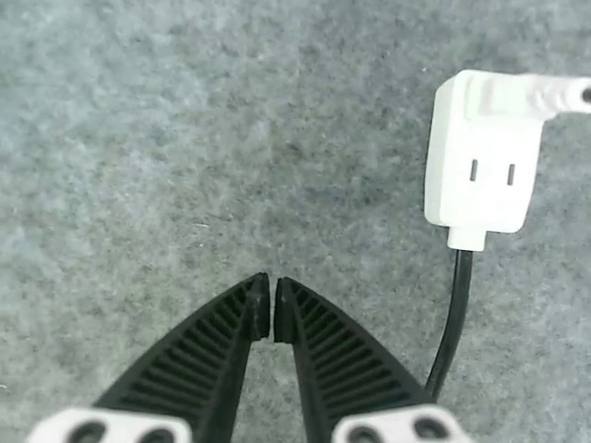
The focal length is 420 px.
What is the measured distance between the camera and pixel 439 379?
142mm

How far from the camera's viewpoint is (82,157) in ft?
0.47

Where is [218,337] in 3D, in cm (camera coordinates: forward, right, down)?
(10.0, -2.1, 2.8)

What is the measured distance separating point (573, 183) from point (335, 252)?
91 millimetres

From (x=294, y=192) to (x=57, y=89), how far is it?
8.8 centimetres

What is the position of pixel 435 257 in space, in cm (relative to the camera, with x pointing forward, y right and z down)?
(15.1, 4.8, 1.3)

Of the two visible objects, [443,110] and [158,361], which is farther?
[443,110]

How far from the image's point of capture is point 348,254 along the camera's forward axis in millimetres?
150

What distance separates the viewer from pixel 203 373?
0.09 m

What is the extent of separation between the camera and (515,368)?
155 millimetres

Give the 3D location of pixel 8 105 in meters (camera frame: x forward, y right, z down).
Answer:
(0.142, -0.101, -0.040)

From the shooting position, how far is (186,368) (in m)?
0.09

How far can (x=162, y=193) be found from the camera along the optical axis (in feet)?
0.48

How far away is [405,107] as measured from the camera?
149 mm

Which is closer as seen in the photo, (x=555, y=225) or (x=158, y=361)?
(x=158, y=361)

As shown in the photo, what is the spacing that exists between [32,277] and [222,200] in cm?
7.1

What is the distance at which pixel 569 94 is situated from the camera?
92 mm

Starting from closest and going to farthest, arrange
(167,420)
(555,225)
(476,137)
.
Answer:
(167,420) → (476,137) → (555,225)

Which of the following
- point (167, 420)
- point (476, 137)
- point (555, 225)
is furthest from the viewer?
point (555, 225)

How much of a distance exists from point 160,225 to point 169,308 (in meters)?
0.03

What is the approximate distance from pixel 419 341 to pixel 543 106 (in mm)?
89

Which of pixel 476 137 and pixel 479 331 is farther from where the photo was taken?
pixel 479 331

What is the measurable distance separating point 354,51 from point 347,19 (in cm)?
1.1
